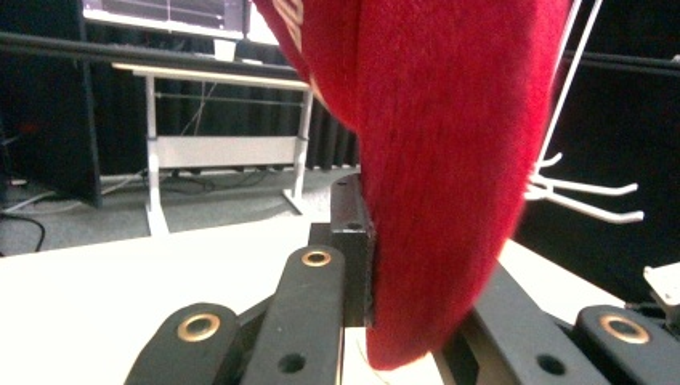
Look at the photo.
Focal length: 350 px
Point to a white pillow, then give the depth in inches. There isn't a white pillow in this view.
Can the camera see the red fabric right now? Yes.
